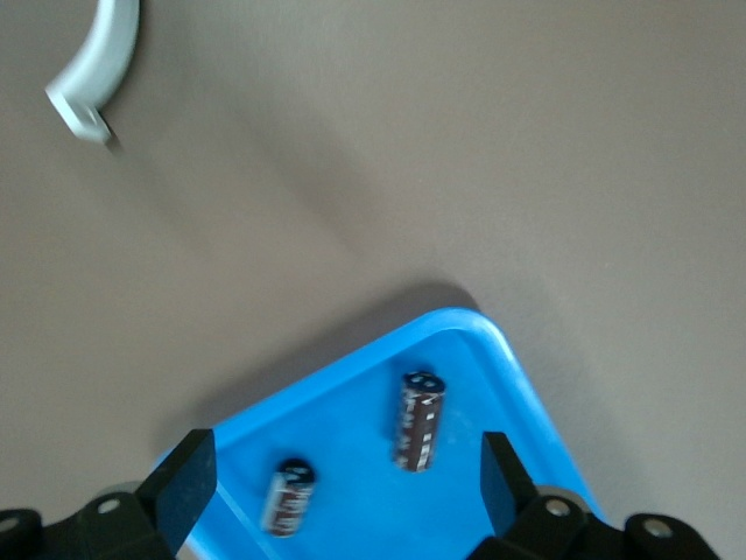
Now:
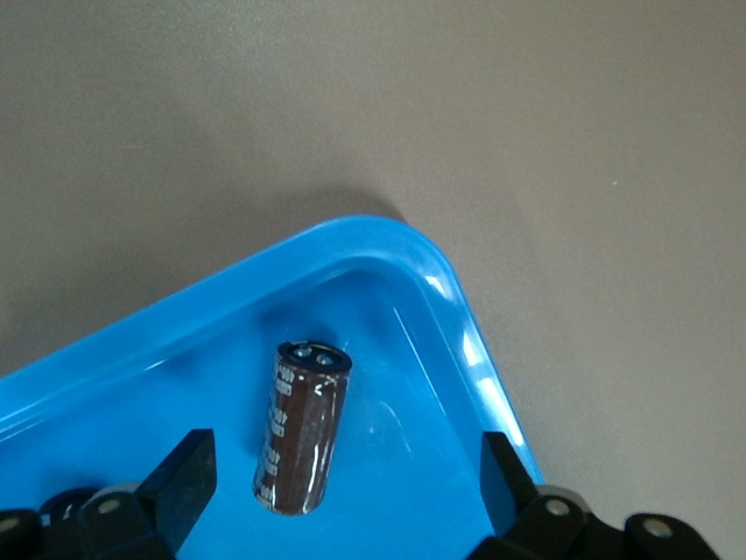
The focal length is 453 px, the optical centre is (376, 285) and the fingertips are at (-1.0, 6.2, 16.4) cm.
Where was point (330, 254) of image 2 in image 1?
[431, 329]
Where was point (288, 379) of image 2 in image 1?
[411, 396]
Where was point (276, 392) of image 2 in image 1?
[403, 403]
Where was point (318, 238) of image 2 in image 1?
[426, 321]
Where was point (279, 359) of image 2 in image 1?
[404, 385]
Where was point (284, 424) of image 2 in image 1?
[409, 421]
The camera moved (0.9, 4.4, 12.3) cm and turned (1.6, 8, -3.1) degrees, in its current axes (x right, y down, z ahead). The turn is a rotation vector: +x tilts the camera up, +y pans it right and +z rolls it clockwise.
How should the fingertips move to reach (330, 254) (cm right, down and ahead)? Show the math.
In image 1: (431, 329)
Lens distortion: small
With the camera's turn undone = (431, 329) rotated by (-1.6, -8, 3.1) degrees = (365, 343)
Disparity in y = 343 − 254 = 89 px
Pixels from centre = 343 − 285 = 58 px
Depth = (focal length × move down − pixels from centre × move ahead) / disparity = (453 × 4.4 − 58 × 12.3) / 89 = (1993.2 − 713.4) / 89 = 1279.8 / 89 = 14.4 cm
Right of the camera = (x − centre x) × depth / focal length = (330 − 376) × 14.4 / 453 = -1.5 cm
Down from the camera = (y − centre y) × depth / focal length = (254 − 285) × 14.4 / 453 = -1.0 cm
Offset = (right, down, depth) − fingertips = (-1.5, -1.0, 14.4) − (-1.0, 6.2, 16.4) = (-0.5, -7.2, -2.0) cm
Would closing now pinch that exact spot? no
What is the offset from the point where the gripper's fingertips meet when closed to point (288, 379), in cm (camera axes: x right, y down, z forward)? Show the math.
In image 1: (411, 396)
Lens distortion: small
With the camera's turn undone = (411, 396) rotated by (-1.6, -8, 3.1) degrees = (341, 410)
Disparity in x = 341 − 288 = 53 px
Pixels from centre = 341 − 376 = -35 px
Depth = (focal length × move right − pixels from centre × move ahead) / disparity = (453 × 0.9 − (-35) × 12.3) / 53 = (407.7 − (-430.5)) / 53 = 838.2 / 53 = 15.8 cm
Right of the camera = (x − centre x) × depth / focal length = (288 − 376) × 15.8 / 453 = -3.1 cm
Down from the camera = (y − centre y) × depth / focal length = (379 − 285) × 15.8 / 453 = 3.3 cm
Offset = (right, down, depth) − fingertips = (-3.1, 3.3, 15.8) − (-1.0, 6.2, 16.4) = (-2.1, -2.9, -0.6) cm
Would closing now pinch that exact spot? no
